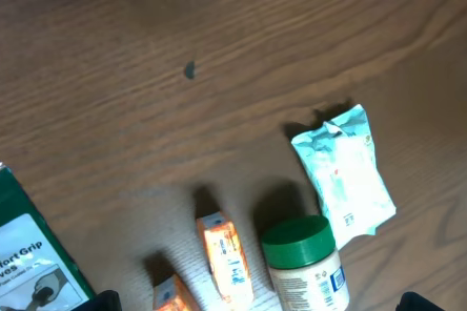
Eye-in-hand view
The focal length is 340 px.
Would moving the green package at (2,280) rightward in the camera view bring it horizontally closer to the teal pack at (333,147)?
Yes
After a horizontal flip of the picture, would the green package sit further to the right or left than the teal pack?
Right
